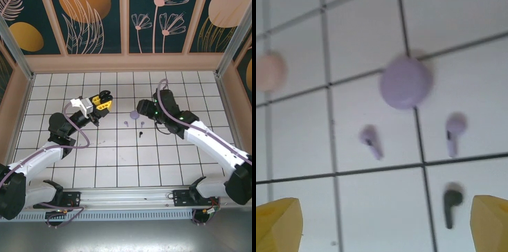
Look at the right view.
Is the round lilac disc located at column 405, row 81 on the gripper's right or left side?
right
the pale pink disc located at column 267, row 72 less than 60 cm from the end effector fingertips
yes
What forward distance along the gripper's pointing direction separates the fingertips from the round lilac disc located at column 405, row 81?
6.5 in
